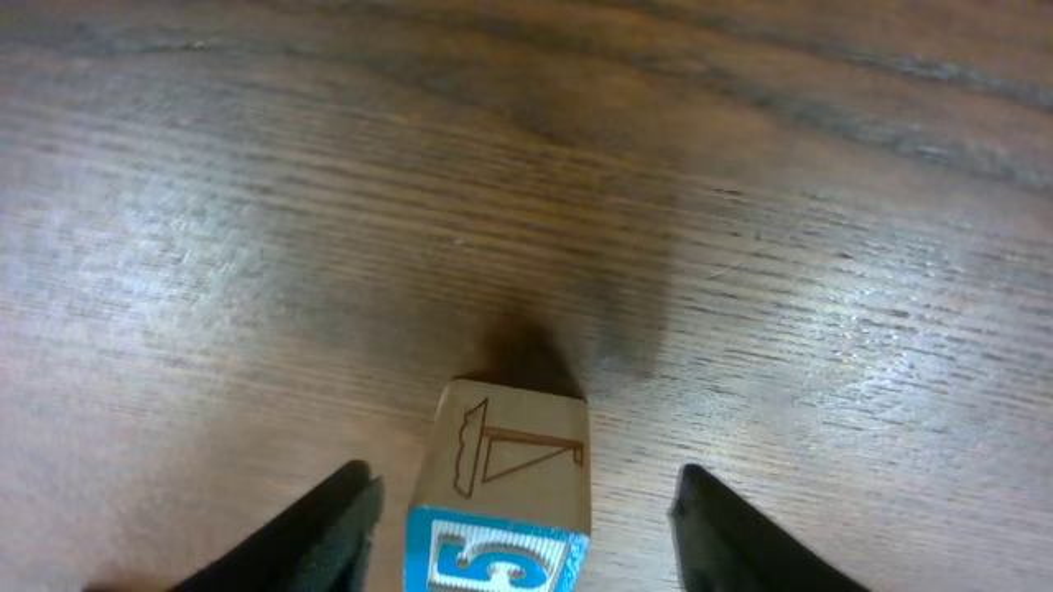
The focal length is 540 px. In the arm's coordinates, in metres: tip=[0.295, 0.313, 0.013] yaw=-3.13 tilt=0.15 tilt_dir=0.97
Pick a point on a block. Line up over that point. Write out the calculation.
Block: pixel (499, 525)
Spot straight below the gripper: (520, 490)
Gap right in the picture ≈ -0.003 m
Gap up in the picture ≈ 0.003 m
Picture right, in the arm's axes = (cos(yaw), sin(yaw)) = (cos(-3.13), sin(-3.13)) = (-1.000, -0.012)
Picture up, in the arm's axes = (-sin(yaw), cos(yaw)) = (0.012, -1.000)
Move = gap right × picture right + gap up × picture up = -0.003 × (-1.000, -0.012) + 0.003 × (0.012, -1.000) = (0.003, -0.003) m
Target = tip + move = (0.295, 0.313) + (0.003, -0.003) = (0.298, 0.310) m
Distance to move = √(0.003² + (-0.003)²) = 0.004 m
Already lined up (within 0.02 m)? 0.004 < 0.02, so yes
